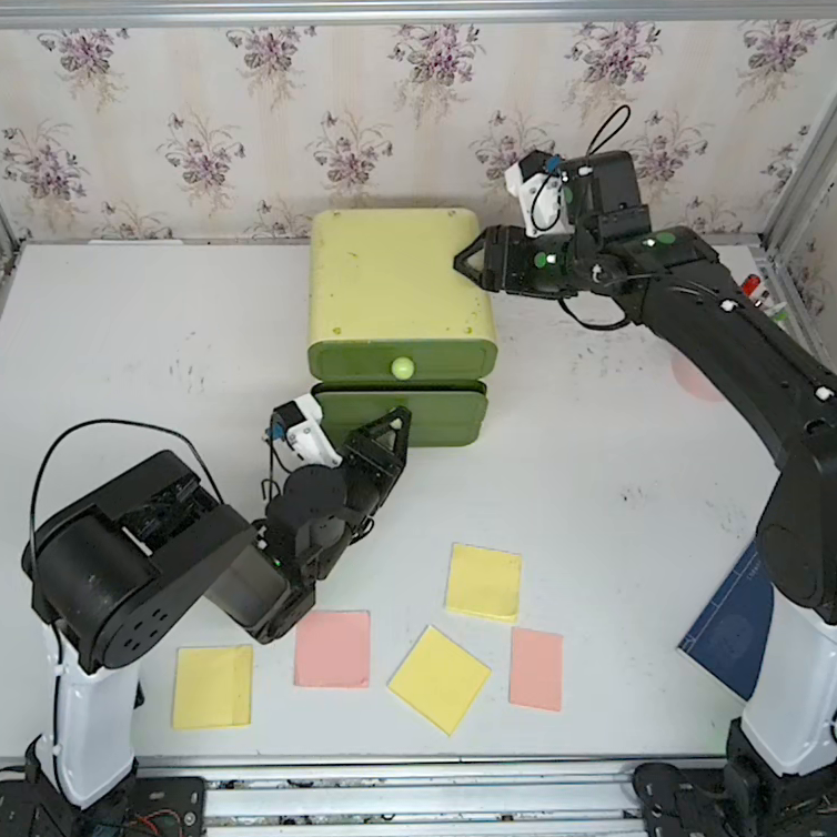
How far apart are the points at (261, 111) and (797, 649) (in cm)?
86.1
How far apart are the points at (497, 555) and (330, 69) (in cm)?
64.1
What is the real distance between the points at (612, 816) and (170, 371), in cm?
70.7
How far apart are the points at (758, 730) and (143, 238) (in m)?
1.005
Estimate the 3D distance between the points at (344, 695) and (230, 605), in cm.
25.5
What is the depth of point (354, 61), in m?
1.051
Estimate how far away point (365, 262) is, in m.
0.894
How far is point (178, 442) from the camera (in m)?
0.579
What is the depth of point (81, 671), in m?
0.514
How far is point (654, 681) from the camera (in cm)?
83.5
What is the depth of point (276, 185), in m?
1.193
